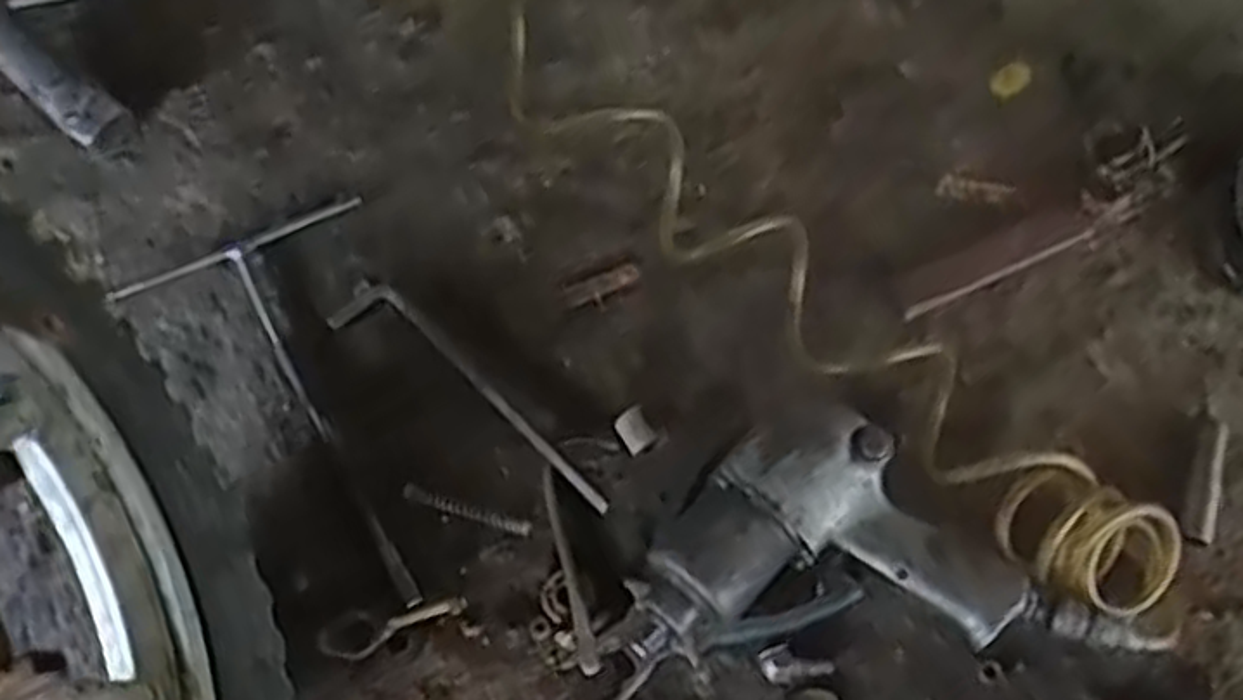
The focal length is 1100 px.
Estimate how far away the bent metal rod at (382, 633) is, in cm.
65.0
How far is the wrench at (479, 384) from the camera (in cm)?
70.6
